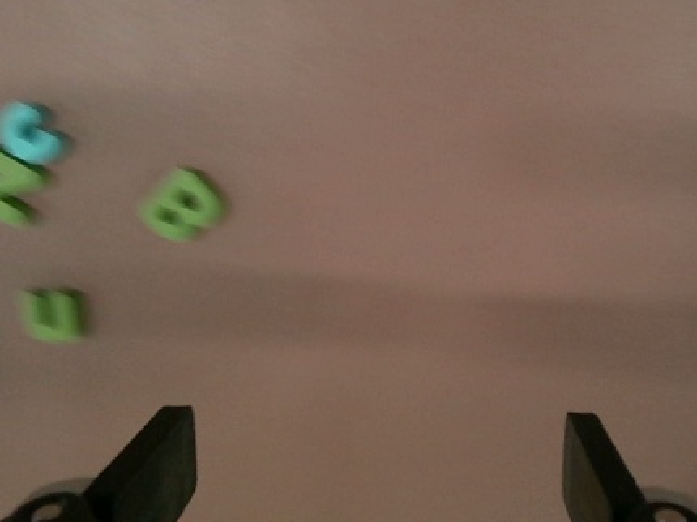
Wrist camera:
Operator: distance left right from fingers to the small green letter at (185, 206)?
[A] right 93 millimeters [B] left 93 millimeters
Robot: [B] left 93 millimeters
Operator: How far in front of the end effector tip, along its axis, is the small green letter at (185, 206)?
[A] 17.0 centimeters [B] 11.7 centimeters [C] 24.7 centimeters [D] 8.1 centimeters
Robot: [B] 11.7 centimeters
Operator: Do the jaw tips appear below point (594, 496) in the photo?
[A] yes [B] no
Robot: [B] no
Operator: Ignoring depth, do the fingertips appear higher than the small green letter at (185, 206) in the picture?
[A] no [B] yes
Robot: [A] no
